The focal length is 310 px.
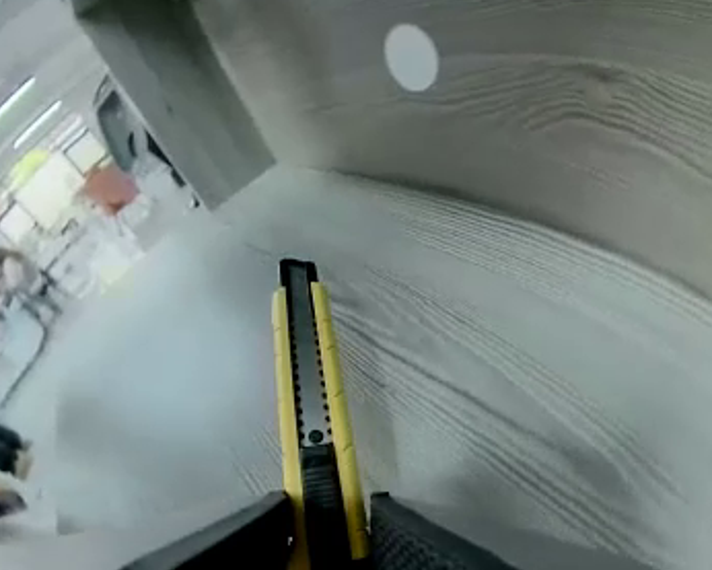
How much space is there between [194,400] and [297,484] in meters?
0.142

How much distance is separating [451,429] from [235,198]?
0.445 m

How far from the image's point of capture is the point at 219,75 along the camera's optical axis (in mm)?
387

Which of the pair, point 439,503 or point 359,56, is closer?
point 439,503

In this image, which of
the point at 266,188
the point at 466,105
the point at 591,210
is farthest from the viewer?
the point at 266,188

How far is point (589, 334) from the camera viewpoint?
14.7cm

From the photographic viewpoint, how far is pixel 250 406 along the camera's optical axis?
0.180 meters

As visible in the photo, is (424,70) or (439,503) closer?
(439,503)

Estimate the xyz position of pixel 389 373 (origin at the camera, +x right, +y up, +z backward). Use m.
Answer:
(0.019, -0.049, -0.168)

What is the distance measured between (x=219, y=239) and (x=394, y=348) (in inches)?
11.49

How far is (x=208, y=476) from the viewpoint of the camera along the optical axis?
0.152 m

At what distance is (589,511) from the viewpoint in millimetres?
91

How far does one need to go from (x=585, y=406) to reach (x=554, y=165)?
145 millimetres

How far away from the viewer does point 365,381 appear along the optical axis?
0.169 metres

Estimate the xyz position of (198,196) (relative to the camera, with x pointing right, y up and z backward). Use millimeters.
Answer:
(-234, 140, -437)

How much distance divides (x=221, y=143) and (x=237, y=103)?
63 millimetres

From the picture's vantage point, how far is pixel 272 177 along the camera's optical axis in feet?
1.510

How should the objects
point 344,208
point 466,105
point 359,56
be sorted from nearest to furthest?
1. point 466,105
2. point 359,56
3. point 344,208

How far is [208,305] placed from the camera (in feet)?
0.909

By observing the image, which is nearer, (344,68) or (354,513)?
(354,513)

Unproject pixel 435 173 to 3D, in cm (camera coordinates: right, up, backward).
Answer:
(7.1, 10.0, -27.4)

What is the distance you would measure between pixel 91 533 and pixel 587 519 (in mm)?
309

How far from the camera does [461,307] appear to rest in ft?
0.608
